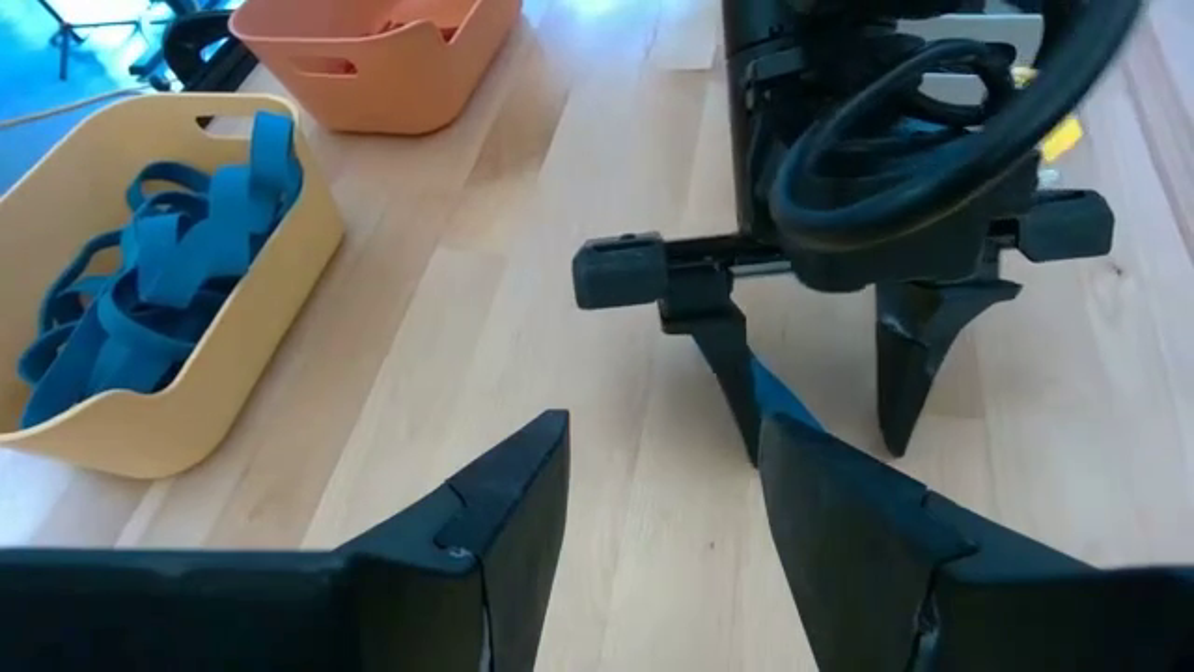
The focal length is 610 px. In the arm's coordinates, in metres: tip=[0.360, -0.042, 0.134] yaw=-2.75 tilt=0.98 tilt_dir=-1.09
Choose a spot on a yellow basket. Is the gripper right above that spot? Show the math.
Yellow basket: at (135, 435)
Going straight down, the gripper lands at: (683, 618)
Offset right in the picture ≈ -0.222 m
Offset up in the picture ≈ 0.067 m
Picture right, in the arm's axes = (cos(yaw), sin(yaw)) = (cos(-2.75), sin(-2.75)) = (-0.924, -0.382)
Picture up, in the arm's axes = (-sin(yaw), cos(yaw)) = (0.382, -0.924)
Move = offset right × picture right + offset up × picture up = -0.222 × (-0.924, -0.382) + 0.067 × (0.382, -0.924) = (0.231, 0.023) m
New position = tip + move = (0.360, -0.042) + (0.231, 0.023) = (0.591, -0.019) m
Distance to move = √(0.231² + 0.023²) = 0.232 m
Lined up (within 0.02 m)? 0.232 ≥ 0.02, so no
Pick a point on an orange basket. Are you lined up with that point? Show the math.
Orange basket: at (379, 62)
Going straight down, the gripper lands at: (683, 618)
Offset right in the picture ≈ -0.154 m
Offset up in the picture ≈ 0.297 m
Picture right, in the arm's axes = (cos(yaw), sin(yaw)) = (cos(-2.75), sin(-2.75)) = (-0.924, -0.382)
Picture up, in the arm's axes = (-sin(yaw), cos(yaw)) = (0.382, -0.924)
Move = offset right × picture right + offset up × picture up = -0.154 × (-0.924, -0.382) + 0.297 × (0.382, -0.924) = (0.256, -0.216) m
New position = tip + move = (0.360, -0.042) + (0.256, -0.216) = (0.616, -0.258) m
Distance to move = √(0.256² + (-0.216)²) = 0.335 m
Lined up (within 0.02 m)? 0.335 ≥ 0.02, so no
